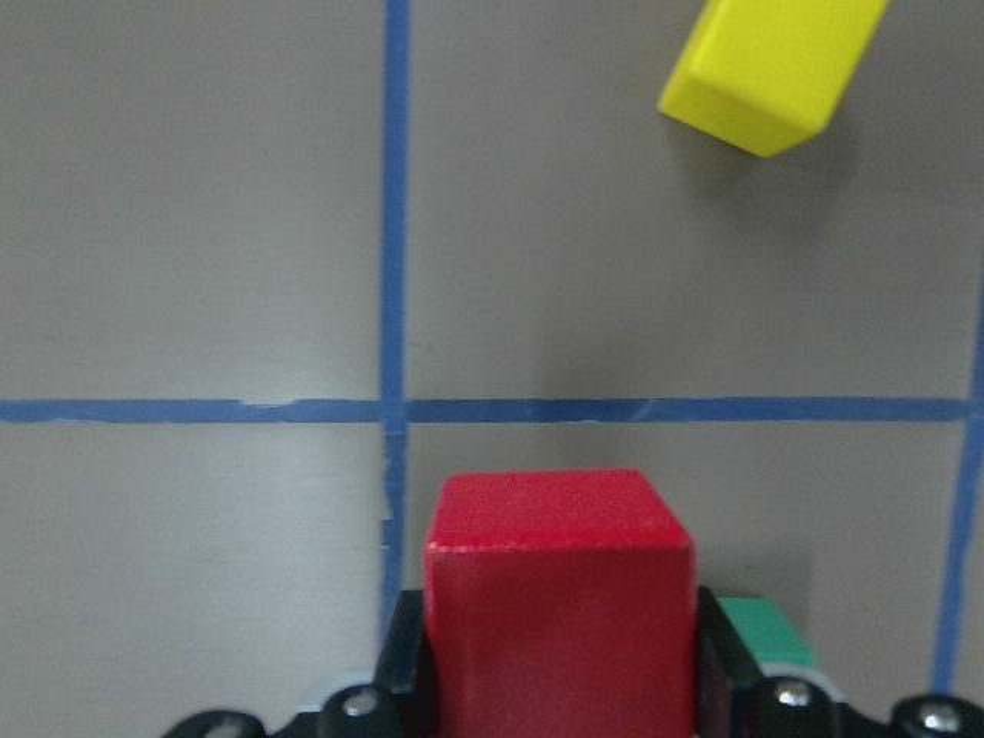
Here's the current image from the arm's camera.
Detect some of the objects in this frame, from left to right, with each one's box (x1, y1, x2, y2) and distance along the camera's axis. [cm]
1. yellow block: [660, 0, 889, 157], 23.4 cm
2. green block: [718, 598, 816, 669], 26.9 cm

